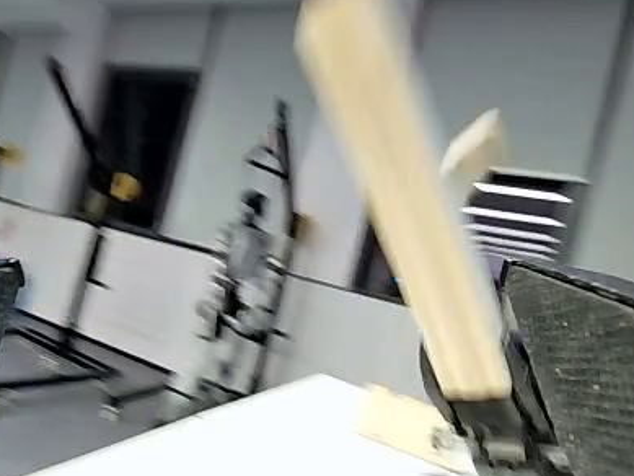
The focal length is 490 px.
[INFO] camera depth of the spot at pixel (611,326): 7.3 centimeters
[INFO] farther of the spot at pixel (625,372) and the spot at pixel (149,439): The spot at pixel (149,439)
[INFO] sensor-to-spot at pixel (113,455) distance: 70.8 centimeters
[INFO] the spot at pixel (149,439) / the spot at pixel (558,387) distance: 82.3 centimeters
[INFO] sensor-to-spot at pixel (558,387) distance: 8.8 centimeters
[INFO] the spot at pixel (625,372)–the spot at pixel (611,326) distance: 0.6 centimeters
